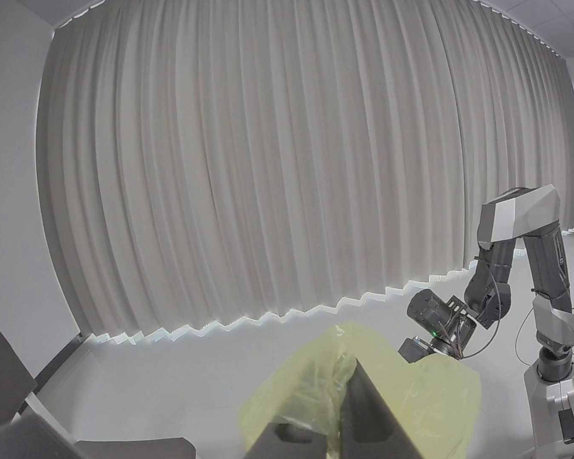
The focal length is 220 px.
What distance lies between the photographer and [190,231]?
142.3 cm

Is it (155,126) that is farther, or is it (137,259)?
(137,259)

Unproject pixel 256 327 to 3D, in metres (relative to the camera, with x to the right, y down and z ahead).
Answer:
(-0.231, 0.685, 1.473)

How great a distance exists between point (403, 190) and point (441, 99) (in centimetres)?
85.7

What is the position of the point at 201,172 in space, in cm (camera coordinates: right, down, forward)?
(-55.3, -36.6, 137.5)

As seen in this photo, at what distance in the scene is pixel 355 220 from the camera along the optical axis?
1.403 meters

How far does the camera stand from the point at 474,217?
145.9 centimetres

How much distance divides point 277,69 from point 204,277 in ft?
4.722

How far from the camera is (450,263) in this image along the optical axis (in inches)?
61.81

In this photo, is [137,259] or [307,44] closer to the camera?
[307,44]

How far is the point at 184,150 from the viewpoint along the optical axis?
130.3 centimetres

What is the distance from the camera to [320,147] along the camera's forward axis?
1336 mm

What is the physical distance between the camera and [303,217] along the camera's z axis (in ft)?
4.704

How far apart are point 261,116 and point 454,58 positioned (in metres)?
1.685

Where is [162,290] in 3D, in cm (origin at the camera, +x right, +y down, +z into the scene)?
(-90.7, 41.8, 146.7)

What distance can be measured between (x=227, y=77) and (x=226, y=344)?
172.1 cm

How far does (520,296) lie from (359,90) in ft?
6.087

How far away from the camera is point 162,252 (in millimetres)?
1446

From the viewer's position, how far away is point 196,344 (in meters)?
1.366

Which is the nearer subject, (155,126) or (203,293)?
(155,126)

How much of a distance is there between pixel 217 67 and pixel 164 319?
1762 millimetres
